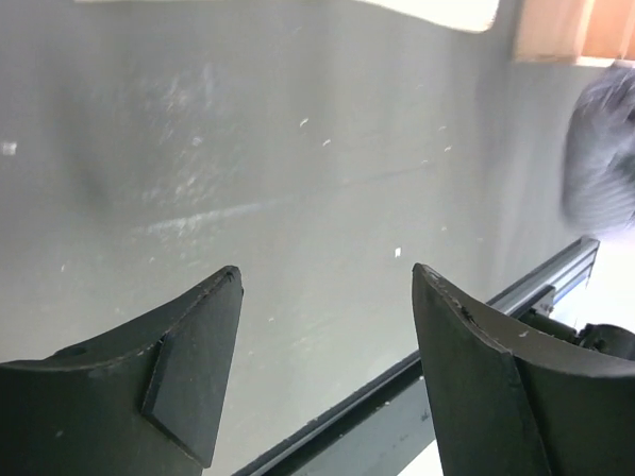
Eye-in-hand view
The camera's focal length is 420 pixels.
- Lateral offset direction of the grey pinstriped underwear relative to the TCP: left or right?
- right
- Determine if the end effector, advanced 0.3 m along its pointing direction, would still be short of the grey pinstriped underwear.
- no
